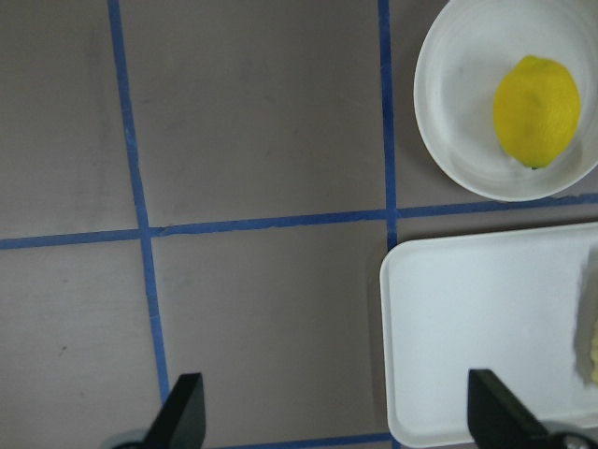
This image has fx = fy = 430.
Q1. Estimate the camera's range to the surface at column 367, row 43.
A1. Close to 15.4in.

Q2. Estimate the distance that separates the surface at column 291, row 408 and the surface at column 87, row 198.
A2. I get 11.5in.

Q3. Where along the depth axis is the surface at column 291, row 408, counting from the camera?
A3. I'd say 18.0in.

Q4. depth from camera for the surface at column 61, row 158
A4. Depth: 15.8in.

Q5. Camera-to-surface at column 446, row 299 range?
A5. The camera is 17.3in from the surface at column 446, row 299.

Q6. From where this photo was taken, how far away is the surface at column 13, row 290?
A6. Depth: 16.6in.

